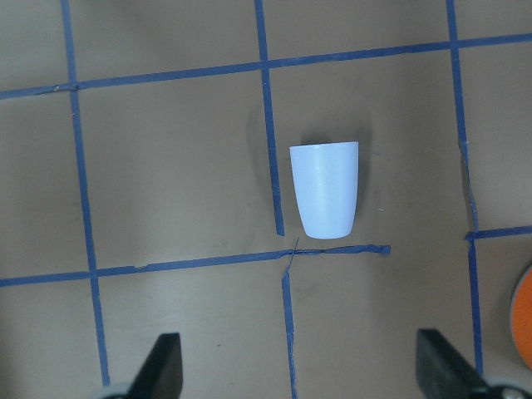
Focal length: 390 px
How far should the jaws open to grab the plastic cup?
Approximately 68mm.
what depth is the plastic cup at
Approximately 418mm.
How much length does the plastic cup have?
Approximately 107mm.
